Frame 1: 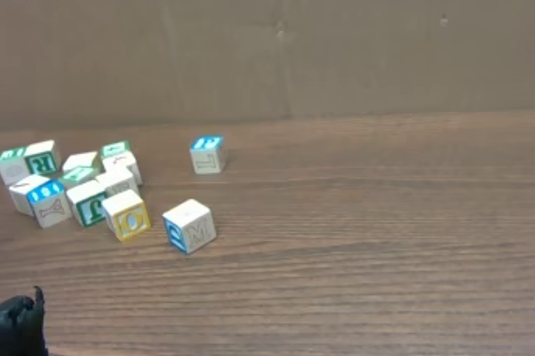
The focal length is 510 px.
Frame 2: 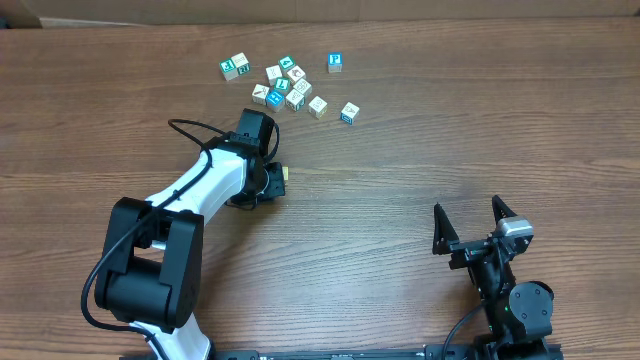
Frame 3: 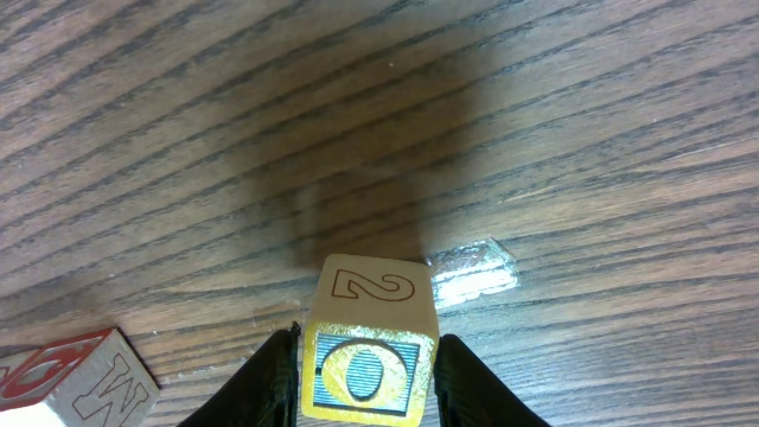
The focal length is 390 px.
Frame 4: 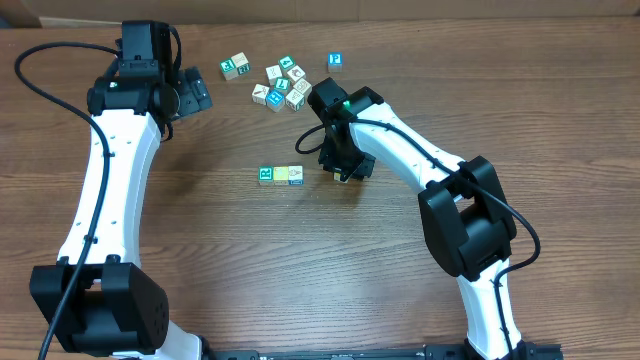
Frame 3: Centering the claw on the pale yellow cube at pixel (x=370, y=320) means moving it 0.1 cm to the left and 1.2 cm up.
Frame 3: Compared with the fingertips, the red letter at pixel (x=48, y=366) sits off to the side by 9.9 cm to the left.
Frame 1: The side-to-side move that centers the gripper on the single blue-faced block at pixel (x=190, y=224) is 9.8 cm to the left.
